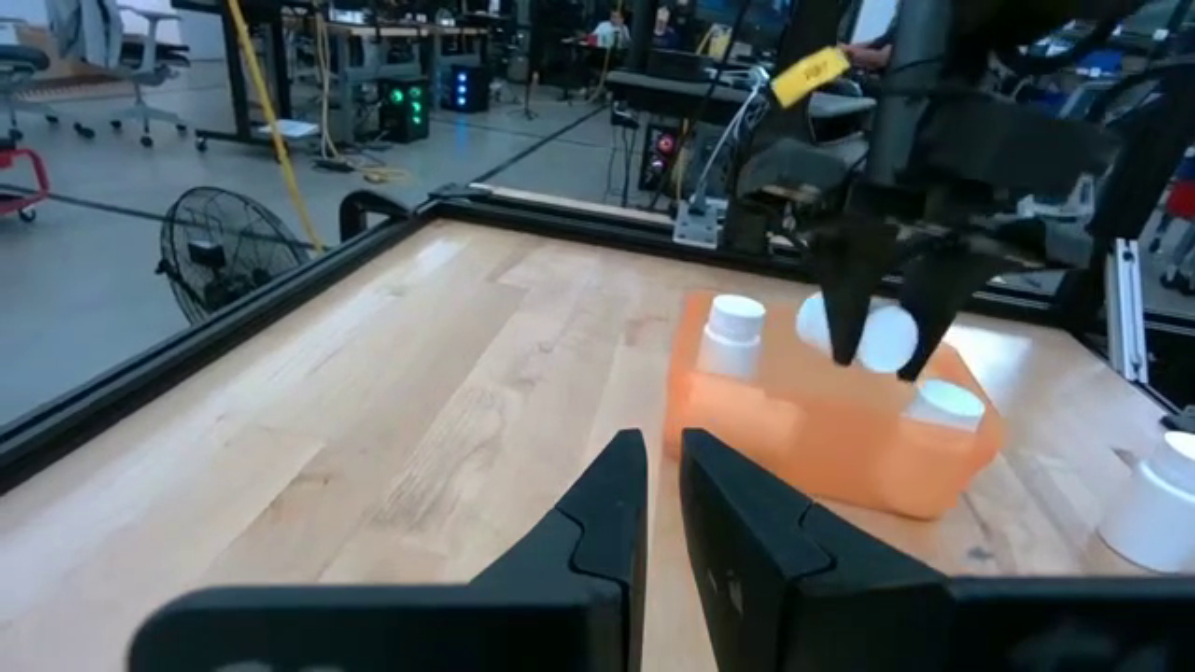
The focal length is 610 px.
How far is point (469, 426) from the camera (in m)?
0.371
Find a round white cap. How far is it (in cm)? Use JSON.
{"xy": [736, 310], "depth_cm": 35.9}
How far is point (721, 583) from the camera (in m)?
0.082
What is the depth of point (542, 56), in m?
4.775
